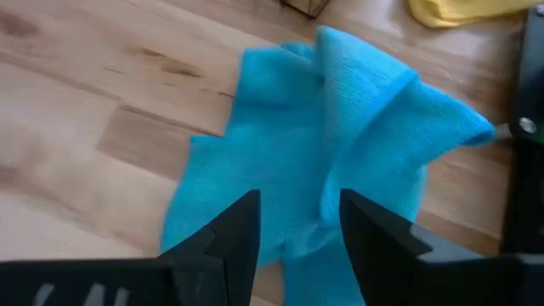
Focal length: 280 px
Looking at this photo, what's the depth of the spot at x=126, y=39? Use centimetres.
Approximately 22.1 centimetres.
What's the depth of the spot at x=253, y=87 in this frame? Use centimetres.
Approximately 20.8 centimetres.
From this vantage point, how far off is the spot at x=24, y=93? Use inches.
Approximately 8.0 inches.
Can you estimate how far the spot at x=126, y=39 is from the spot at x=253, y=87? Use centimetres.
Approximately 11.3 centimetres.
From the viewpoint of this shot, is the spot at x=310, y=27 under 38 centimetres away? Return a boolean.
True
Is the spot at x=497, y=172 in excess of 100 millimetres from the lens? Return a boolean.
True
